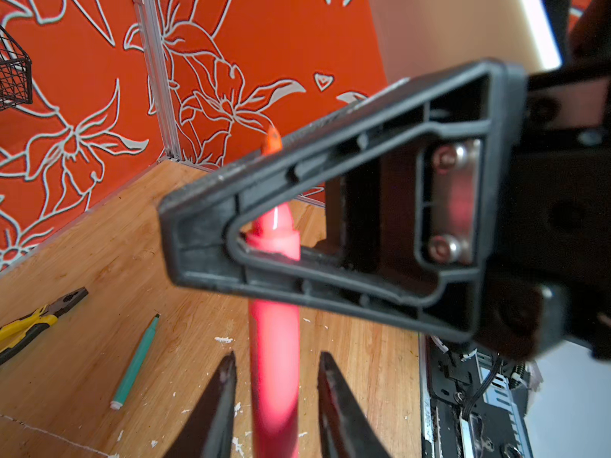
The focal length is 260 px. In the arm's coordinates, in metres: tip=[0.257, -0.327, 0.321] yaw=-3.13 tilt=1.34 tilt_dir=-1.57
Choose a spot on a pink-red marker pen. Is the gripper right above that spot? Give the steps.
Pink-red marker pen: pixel (274, 337)
Going straight down, the gripper lands at: (270, 368)
Offset right in the picture ≈ 0.000 m
Offset up in the picture ≈ 0.000 m
Picture right, in the arm's axes = (cos(yaw), sin(yaw)) = (cos(-3.13), sin(-3.13)) = (-1.000, -0.012)
Picture up, in the arm's axes = (-sin(yaw), cos(yaw)) = (0.012, -1.000)
Move = offset right · picture right + offset up · picture up = 0.000 · (-1.000, -0.012) + 0.000 · (0.012, -1.000) = (0.000, 0.000) m
New position = tip + move = (0.257, -0.327) + (0.000, 0.000) = (0.257, -0.327) m
Length of the move = √(0.000² + 0.000²) = 0.000 m
Lined up (within 0.02 m)? 0.000 < 0.02, so yes
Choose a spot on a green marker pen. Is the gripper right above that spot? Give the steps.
Green marker pen: pixel (136, 357)
Going straight down, the gripper lands at: (270, 368)
Offset right in the picture ≈ -0.183 m
Offset up in the picture ≈ 0.126 m
Picture right, in the arm's axes = (cos(yaw), sin(yaw)) = (cos(-3.13), sin(-3.13)) = (-1.000, -0.012)
Picture up, in the arm's axes = (-sin(yaw), cos(yaw)) = (0.012, -1.000)
Move = offset right · picture right + offset up · picture up = -0.183 · (-1.000, -0.012) + 0.126 · (0.012, -1.000) = (0.185, -0.124) m
New position = tip + move = (0.257, -0.327) + (0.185, -0.124) = (0.442, -0.451) m
Length of the move = √(0.185² + (-0.124)²) = 0.223 m
Lined up (within 0.02 m)? 0.223 ≥ 0.02, so no
